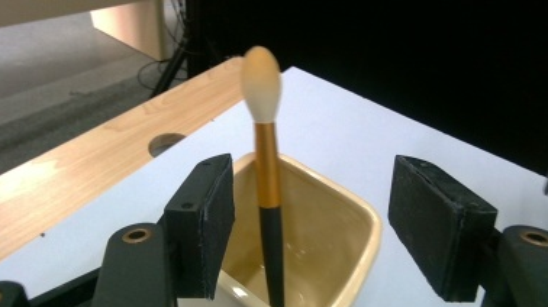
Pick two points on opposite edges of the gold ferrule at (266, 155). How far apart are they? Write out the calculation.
Physical span ≈ 4.5 cm
Edge pixels: (264, 123), (270, 208)
Span in pixels = sqrt((270 - 264)^2 + (208 - 123)^2) = 85 px
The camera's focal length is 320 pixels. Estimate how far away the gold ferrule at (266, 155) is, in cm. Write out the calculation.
Depth = focal length * physical span / span in pixels = 320 * 4.5 / 85 = 16.9 cm
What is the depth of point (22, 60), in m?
1.506
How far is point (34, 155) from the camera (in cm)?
112.3
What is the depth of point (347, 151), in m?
0.371
